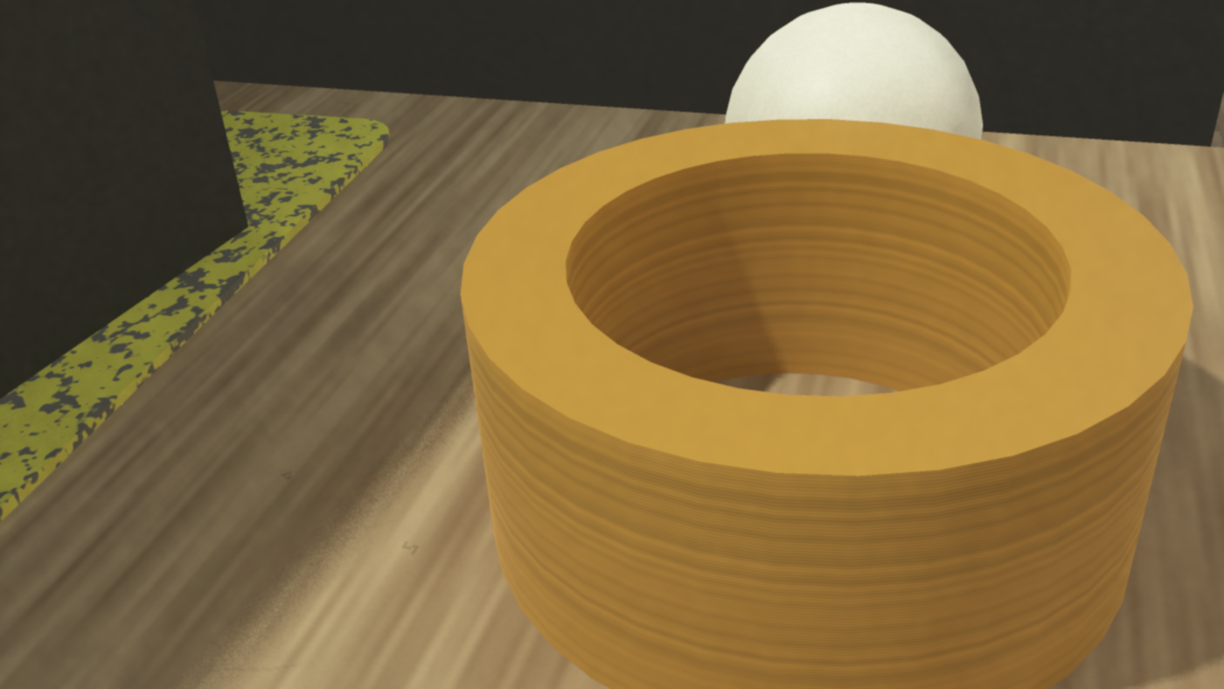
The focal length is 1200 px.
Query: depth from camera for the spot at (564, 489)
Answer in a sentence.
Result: From where the picture was taken, the spot at (564, 489) is about 16.2 cm away.
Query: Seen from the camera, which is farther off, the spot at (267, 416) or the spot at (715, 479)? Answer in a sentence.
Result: Seen from the camera, of the spot at (267, 416) and the spot at (715, 479) the further one is the spot at (267, 416).
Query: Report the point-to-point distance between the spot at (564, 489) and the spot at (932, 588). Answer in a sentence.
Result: The actual distance between the spot at (564, 489) and the spot at (932, 588) is close to 4.9 cm.
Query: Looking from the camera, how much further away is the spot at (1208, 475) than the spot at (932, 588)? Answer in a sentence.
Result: Along the optical axis, the spot at (1208, 475) is offset behind the spot at (932, 588) by 5.9 cm.
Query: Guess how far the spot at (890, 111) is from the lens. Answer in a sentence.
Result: Measured from the camera, the spot at (890, 111) is 24.4 cm away.
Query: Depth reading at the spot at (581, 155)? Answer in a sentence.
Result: From where the picture was taken, the spot at (581, 155) is about 34.0 cm away.
